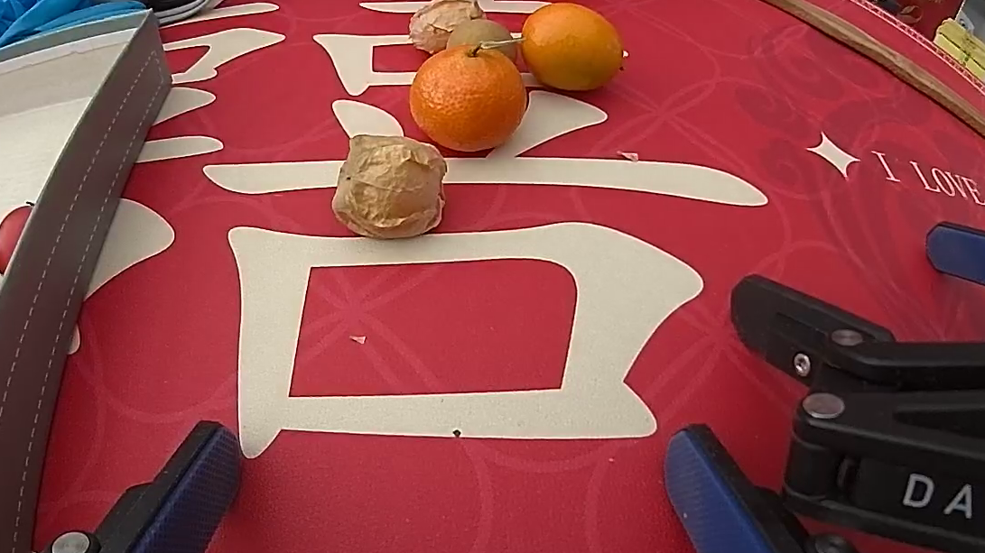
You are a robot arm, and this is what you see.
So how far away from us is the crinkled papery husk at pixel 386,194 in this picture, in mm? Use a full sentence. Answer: The crinkled papery husk at pixel 386,194 appears at a camera distance of 135 mm.
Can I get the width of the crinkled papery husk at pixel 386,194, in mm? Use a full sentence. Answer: In reality, the crinkled papery husk at pixel 386,194 is 27 mm wide.
